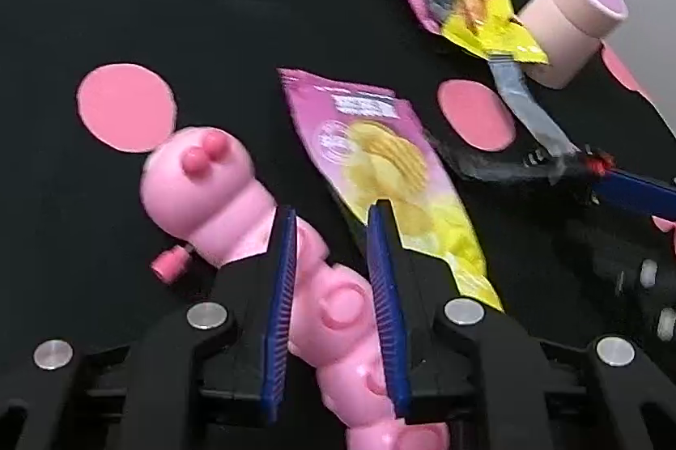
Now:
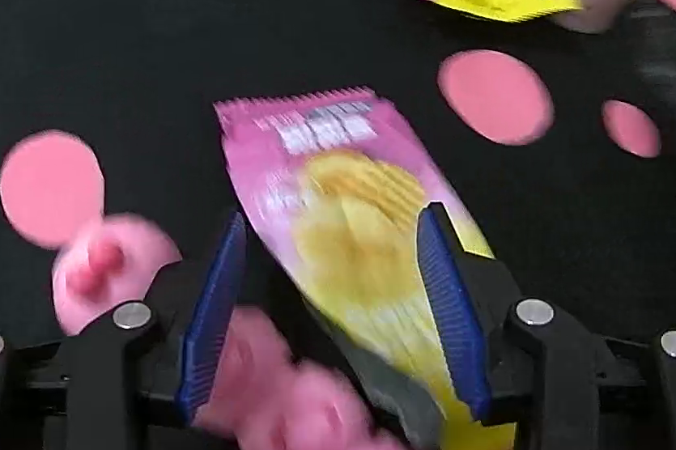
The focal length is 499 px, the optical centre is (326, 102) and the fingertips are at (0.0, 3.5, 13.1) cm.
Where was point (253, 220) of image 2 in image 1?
[312, 152]
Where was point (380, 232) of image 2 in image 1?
[397, 186]
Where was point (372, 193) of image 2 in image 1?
[394, 157]
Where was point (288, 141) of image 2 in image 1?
[339, 103]
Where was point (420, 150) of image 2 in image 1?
[426, 140]
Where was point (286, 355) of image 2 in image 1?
[327, 259]
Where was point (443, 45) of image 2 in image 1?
[445, 71]
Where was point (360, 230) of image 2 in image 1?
[383, 179]
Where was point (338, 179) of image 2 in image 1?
[372, 140]
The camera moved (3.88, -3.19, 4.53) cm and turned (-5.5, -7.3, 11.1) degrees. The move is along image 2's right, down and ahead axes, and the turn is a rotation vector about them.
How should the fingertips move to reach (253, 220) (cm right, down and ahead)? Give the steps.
In image 1: (312, 152)
Lens distortion: small
Without the rotation = (312, 152) rotated by (5.5, 7.3, -11.1) degrees = (381, 100)
Parallax in x = 381 - 253 = 128 px
Pixels from centre = 381 - 326 = 55 px
Depth = (focal length * move right - pixels from centre * move ahead) / parallax = (499 * 3.88 - 55 * 4.53) / 128 = (1936.12 - 249.15) / 128 = 1686.97 / 128 = 13.2 cm
Right of the camera = (x - centre x) * depth / focal length = (253 - 326) * 13.2 / 499 = -1.9 cm
Down from the camera = (y - centre y) * depth / focal length = (220 - 102) * 13.2 / 499 = 3.1 cm
Offset = (right, down, depth) - fingertips = (-1.9, 3.1, 13.2) - (0.0, 3.5, 13.1) = (-1.9, -0.4, 0.1) cm
Between the fingers? yes
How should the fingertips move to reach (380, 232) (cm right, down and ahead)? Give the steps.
In image 1: (397, 186)
Lens distortion: small
Without the rotation = (397, 186) rotated by (5.5, 7.3, -11.1) degrees = (473, 118)
Parallax in y = 118 - 232 = -114 px
Pixels from centre = 118 - 102 = 16 px
Depth = (focal length * move down - pixels from centre * move ahead) / parallax = (499 * (-3.19) - 16 * 4.53) / (-114) = (-1591.81 - 72.48) / (-114) = -1664.29 / (-114) = 14.6 cm
Right of the camera = (x - centre x) * depth / focal length = (380 - 326) * 14.6 / 499 = 1.6 cm
Down from the camera = (y - centre y) * depth / focal length = (232 - 102) * 14.6 / 499 = 3.8 cm
Offset = (right, down, depth) - fingertips = (1.6, 3.8, 14.6) - (0.0, 3.5, 13.1) = (1.6, 0.3, 1.5) cm
Between the fingers? maybe
